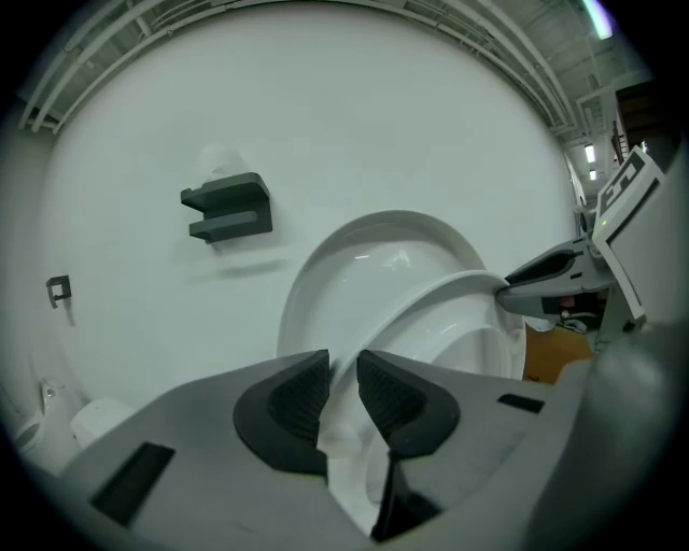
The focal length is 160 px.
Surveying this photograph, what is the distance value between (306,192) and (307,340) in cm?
33.0

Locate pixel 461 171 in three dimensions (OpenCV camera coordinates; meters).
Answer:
(0.418, -0.361, 0.444)

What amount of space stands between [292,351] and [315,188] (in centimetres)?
35.1

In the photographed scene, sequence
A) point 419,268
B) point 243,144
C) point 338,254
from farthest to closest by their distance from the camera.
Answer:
1. point 243,144
2. point 419,268
3. point 338,254

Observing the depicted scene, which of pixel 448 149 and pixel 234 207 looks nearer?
pixel 234 207

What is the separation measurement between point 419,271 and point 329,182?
0.299 meters

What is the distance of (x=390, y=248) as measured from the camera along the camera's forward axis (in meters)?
0.221

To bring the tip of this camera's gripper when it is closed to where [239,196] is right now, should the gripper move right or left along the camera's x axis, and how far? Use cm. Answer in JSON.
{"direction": "left", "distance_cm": 22.4}

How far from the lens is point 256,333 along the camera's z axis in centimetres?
36.1

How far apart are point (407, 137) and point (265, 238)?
0.511 m

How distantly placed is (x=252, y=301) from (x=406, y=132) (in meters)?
0.655

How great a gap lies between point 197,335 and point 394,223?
1.734 ft

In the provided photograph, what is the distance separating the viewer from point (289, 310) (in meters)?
0.165

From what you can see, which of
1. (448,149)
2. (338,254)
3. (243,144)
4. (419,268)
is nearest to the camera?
(338,254)

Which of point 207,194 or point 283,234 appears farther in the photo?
point 283,234

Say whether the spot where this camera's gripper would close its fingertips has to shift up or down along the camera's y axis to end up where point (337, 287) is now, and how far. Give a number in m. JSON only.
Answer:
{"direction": "up", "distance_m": 0.035}

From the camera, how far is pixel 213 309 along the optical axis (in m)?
0.336

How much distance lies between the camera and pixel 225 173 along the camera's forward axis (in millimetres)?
248

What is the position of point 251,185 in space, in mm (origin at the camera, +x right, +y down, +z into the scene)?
(-174, -166, 260)

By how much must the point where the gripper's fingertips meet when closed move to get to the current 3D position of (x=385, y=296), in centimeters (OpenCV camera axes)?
(4.9, -2.2, 10.4)

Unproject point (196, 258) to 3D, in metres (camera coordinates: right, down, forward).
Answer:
(-0.362, -0.035, 0.318)

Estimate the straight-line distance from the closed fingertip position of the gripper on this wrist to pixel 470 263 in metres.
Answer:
0.237

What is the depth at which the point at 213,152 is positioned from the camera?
0.230 metres

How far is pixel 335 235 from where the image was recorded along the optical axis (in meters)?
0.181

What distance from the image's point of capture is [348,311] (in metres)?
0.200

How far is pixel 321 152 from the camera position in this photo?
0.354 m
